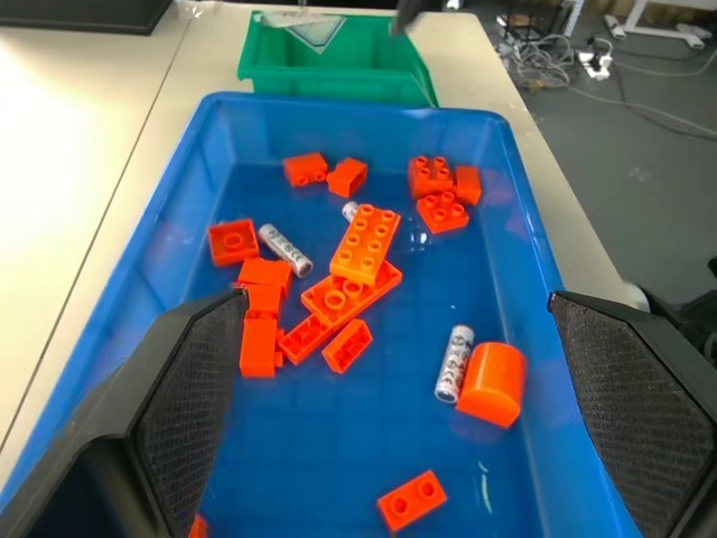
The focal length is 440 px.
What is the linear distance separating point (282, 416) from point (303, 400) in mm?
13

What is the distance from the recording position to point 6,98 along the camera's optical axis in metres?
0.41

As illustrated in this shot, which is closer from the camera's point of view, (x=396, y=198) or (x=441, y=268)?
(x=441, y=268)

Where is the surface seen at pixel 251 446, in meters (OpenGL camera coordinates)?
(-0.055, -0.088, -0.224)

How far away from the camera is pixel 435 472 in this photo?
0.22 metres

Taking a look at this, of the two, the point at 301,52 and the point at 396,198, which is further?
the point at 301,52

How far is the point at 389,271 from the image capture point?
0.939 ft

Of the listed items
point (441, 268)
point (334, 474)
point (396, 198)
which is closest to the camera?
point (334, 474)

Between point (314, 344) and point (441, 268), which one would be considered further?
point (441, 268)

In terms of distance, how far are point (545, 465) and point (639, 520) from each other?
6.32 inches

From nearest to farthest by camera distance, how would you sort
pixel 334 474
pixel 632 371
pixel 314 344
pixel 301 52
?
pixel 632 371, pixel 334 474, pixel 314 344, pixel 301 52

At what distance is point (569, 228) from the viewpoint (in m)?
0.35

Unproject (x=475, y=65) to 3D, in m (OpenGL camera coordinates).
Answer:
(0.142, 0.257, -0.535)

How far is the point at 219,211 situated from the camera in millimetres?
325

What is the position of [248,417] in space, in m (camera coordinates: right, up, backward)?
(-0.059, -0.076, -0.233)

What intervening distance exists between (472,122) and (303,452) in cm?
26.6

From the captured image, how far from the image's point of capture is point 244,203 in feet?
1.09

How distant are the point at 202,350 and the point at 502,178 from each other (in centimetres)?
27.7

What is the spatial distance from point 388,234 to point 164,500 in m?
0.24

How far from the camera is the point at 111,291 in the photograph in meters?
0.21

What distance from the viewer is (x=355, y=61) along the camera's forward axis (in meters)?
0.44

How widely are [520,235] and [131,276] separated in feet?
0.72

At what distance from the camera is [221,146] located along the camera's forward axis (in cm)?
33.7
